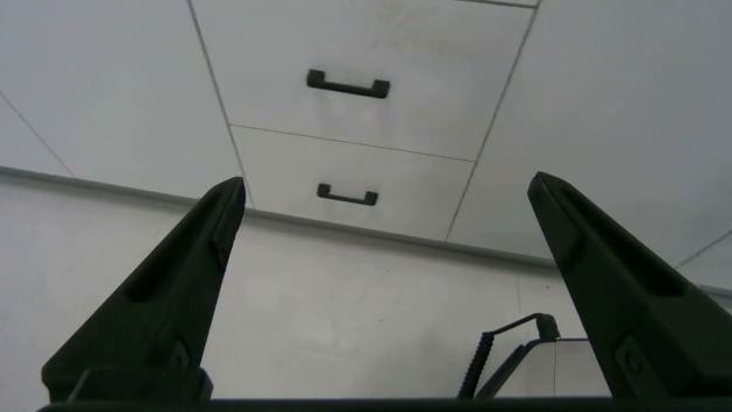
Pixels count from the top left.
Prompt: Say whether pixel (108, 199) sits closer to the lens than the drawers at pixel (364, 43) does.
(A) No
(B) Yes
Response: A

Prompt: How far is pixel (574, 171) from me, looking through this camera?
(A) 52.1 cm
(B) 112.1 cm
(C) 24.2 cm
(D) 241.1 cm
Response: A

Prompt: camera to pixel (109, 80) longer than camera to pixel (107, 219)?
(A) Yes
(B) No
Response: B

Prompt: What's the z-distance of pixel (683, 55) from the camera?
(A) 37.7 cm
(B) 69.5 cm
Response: A

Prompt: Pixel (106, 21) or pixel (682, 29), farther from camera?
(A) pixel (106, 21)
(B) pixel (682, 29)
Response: A

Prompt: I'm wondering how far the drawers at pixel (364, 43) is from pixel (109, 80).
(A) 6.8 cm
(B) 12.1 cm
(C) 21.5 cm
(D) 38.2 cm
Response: D

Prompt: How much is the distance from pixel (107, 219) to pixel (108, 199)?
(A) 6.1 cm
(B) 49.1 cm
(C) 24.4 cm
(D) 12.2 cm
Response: A

